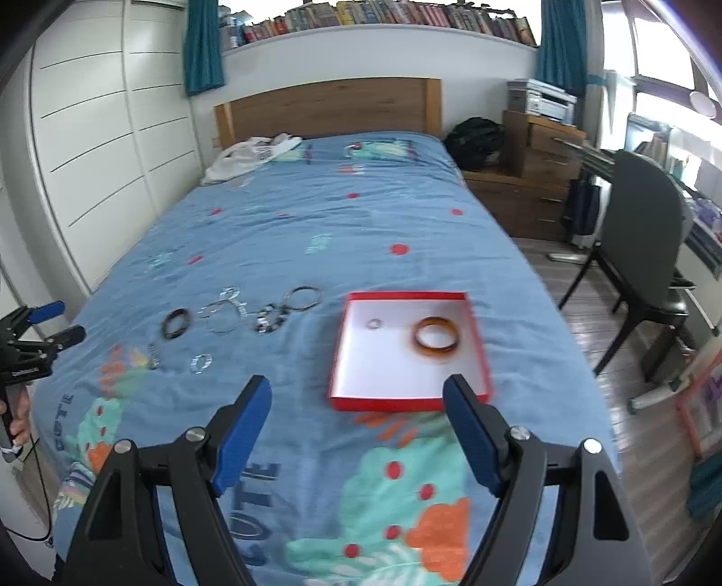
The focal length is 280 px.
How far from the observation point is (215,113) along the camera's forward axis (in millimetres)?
1469

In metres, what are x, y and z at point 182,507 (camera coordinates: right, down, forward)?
(-0.042, 0.049, 0.043)

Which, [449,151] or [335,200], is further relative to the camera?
[449,151]

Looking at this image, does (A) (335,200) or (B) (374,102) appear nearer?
(A) (335,200)

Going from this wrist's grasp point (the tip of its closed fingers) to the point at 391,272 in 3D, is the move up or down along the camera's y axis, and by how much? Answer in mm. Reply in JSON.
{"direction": "up", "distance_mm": 103}

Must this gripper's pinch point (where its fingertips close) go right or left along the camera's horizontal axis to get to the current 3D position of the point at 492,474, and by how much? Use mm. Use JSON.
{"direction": "right", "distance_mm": 36}

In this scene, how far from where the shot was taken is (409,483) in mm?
271

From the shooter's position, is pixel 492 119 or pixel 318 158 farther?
pixel 492 119

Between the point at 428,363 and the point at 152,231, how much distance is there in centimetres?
121.9

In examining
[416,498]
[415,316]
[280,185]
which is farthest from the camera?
[280,185]

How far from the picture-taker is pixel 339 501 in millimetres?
263

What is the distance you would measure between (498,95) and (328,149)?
1.27 metres

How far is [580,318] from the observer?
1066mm

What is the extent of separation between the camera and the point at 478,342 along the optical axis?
0.38 m

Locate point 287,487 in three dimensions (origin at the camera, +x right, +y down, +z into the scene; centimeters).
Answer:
(-8.5, 22.4, 27.8)

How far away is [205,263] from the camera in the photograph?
0.66 meters

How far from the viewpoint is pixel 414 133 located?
1.40m

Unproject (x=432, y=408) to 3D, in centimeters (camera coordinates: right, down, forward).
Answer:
(9.5, 13.3, 32.7)

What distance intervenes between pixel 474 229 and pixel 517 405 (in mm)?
546

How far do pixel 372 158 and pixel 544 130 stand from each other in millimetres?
1052

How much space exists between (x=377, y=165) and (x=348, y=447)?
123.0cm

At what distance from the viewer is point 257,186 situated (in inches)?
44.16

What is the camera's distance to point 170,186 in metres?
1.46

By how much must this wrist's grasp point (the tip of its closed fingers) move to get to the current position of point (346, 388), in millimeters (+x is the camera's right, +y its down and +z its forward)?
(-16, 83, 249)

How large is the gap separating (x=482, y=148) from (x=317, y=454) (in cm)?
172.4

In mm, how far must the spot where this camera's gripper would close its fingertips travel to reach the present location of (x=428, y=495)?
239

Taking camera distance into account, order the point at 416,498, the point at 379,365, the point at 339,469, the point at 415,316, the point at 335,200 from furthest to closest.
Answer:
the point at 335,200 > the point at 415,316 > the point at 379,365 > the point at 339,469 > the point at 416,498
